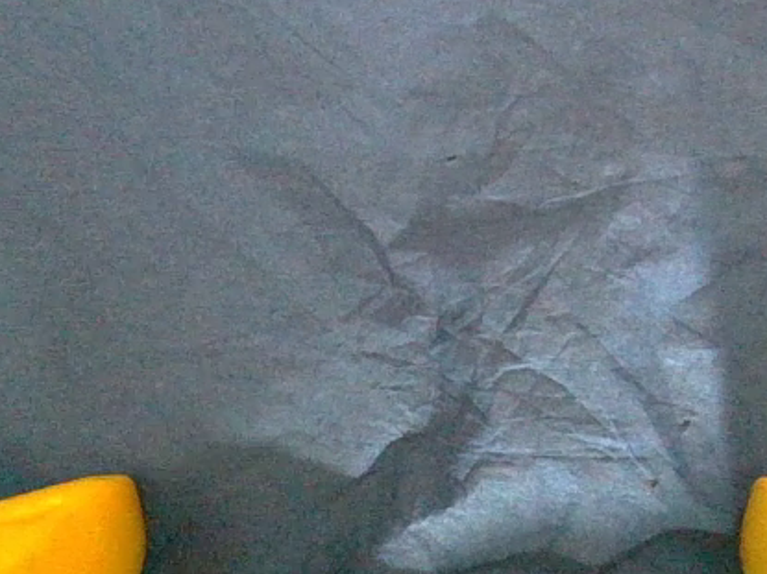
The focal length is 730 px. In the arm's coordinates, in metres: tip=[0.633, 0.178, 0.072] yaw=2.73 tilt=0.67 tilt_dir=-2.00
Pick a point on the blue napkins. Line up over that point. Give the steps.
Blue napkins: at (455, 277)
Where the gripper would land: (443, 515)
Offset right in the picture ≈ 0.001 m
Offset up in the picture ≈ 0.030 m
Picture right, in the arm's axes = (cos(yaw), sin(yaw)) = (cos(2.73), sin(2.73)) = (-0.916, 0.400)
Picture up, in the arm's axes = (-sin(yaw), cos(yaw)) = (-0.400, -0.916)
Move = offset right × picture right + offset up × picture up = 0.001 × (-0.916, 0.400) + 0.030 × (-0.400, -0.916) = (-0.013, -0.027) m
Target = tip + move = (0.633, 0.178) + (-0.013, -0.027) = (0.620, 0.151) m
Length of the move = √((-0.013)² + (-0.027)²) = 0.030 m
Lined up before moving (within 0.02 m)? 0.030 ≥ 0.02, so no
